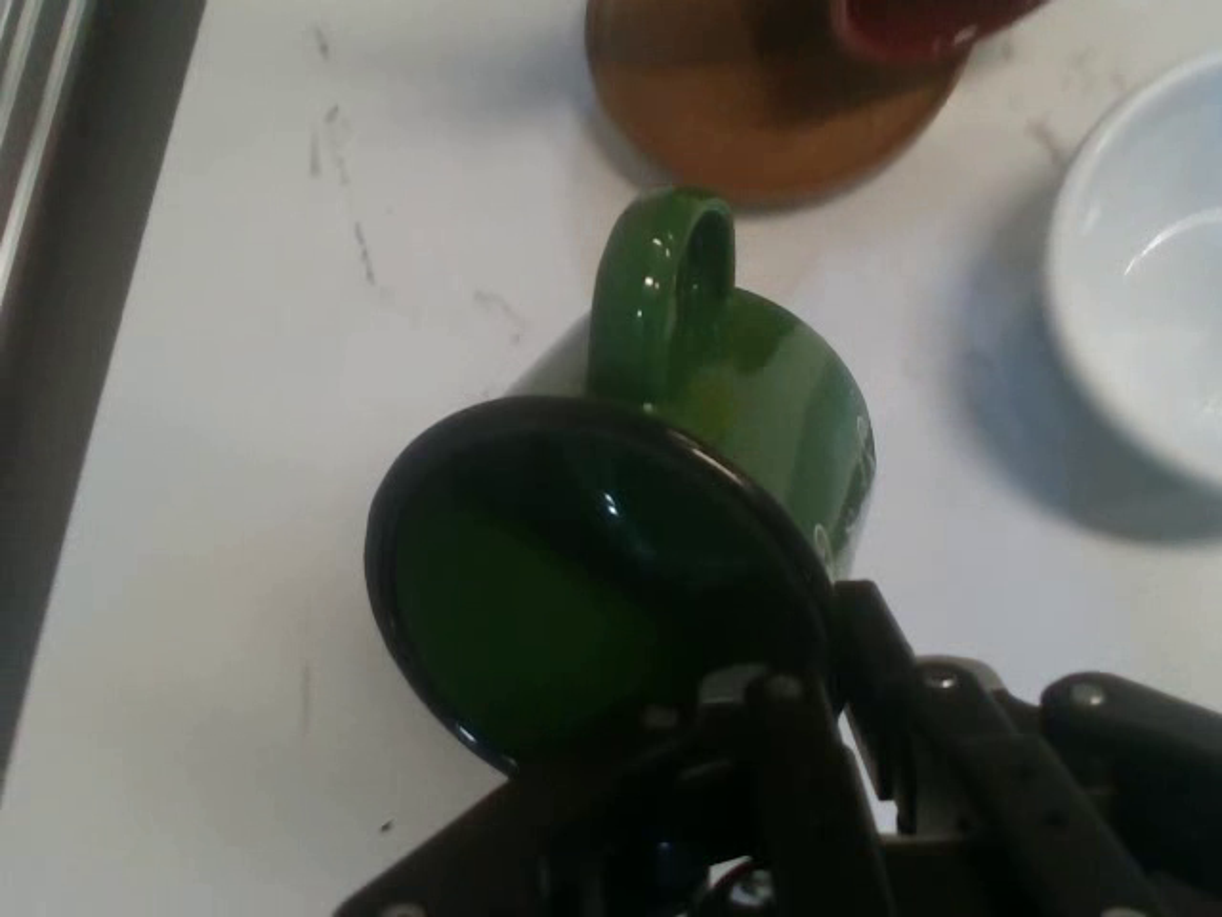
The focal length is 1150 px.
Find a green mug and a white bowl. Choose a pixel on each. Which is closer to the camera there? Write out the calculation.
Green mug: pixel (548, 558), depth ≈ 22.0 cm
White bowl: pixel (1135, 247), depth ≈ 40.5 cm
Compare the depths: 22.0 < 40.5
Closer to the camera: green mug
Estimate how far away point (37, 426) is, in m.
0.50
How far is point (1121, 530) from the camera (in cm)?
40.0
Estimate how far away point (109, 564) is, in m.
0.48
